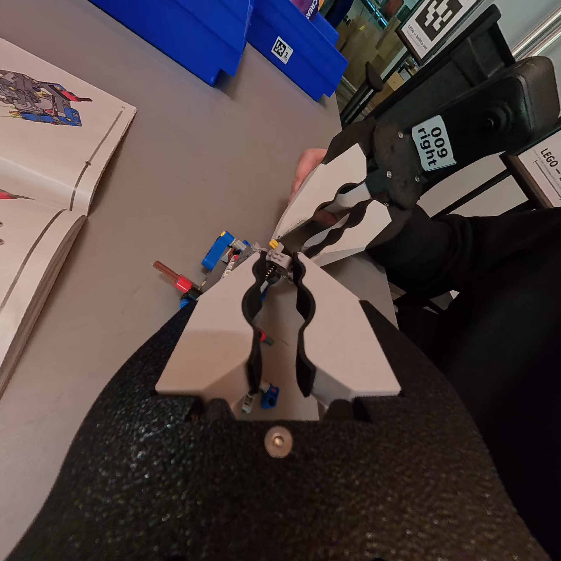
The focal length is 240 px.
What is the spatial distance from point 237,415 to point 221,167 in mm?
228

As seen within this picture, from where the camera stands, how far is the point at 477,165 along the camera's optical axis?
7.761ft

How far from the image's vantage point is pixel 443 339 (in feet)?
1.020

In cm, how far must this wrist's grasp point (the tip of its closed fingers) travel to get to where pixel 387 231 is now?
9.9

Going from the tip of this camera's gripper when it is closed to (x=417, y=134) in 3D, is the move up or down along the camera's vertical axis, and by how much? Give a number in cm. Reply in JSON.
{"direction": "up", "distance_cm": 10.7}

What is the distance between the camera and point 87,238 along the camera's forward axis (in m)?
0.147

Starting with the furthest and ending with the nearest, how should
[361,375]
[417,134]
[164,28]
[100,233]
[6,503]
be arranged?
[164,28] > [417,134] > [100,233] > [6,503] > [361,375]

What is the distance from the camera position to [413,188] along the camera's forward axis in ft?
0.672

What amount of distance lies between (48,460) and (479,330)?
1.246 feet

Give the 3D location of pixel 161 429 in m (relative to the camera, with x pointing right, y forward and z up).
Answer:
(-0.028, 0.056, -0.035)

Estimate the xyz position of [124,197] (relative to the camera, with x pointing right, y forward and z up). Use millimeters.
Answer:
(-115, 173, 61)

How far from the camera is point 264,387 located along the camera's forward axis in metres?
0.164

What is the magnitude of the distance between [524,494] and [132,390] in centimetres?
31.5

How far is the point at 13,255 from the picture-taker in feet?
0.361

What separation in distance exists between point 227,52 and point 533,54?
387.1 centimetres

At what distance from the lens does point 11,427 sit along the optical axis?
0.327 ft

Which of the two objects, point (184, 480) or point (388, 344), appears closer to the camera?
point (184, 480)

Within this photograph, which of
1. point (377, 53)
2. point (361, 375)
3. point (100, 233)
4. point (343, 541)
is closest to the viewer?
point (343, 541)

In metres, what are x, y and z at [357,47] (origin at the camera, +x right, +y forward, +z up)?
(1.287, 3.918, 3.879)

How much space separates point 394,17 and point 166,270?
20.088 ft

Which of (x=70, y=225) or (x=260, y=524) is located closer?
(x=260, y=524)

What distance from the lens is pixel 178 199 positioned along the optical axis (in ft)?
0.651

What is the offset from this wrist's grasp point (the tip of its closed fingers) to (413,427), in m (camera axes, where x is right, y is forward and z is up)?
(0.032, -0.096, -0.049)

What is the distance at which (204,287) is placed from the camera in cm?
15.0

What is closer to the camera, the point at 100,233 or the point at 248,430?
the point at 248,430

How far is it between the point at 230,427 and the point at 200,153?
25.5 centimetres

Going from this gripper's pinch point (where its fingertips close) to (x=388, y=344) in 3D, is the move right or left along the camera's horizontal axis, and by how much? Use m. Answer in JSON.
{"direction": "right", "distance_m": 0.036}
